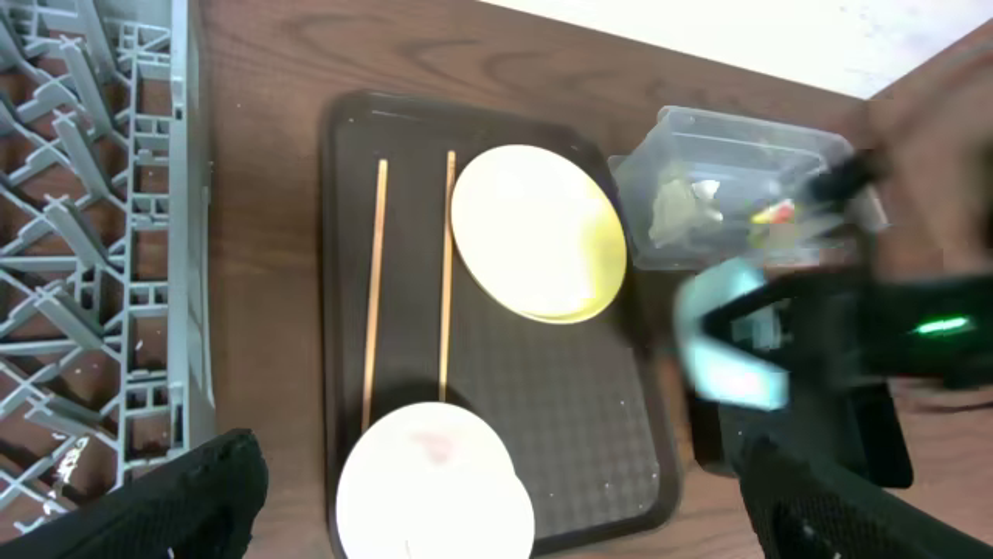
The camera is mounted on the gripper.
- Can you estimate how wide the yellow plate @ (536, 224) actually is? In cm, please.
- 18.5 centimeters.
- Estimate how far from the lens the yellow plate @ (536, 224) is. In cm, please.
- 49.3 centimeters.
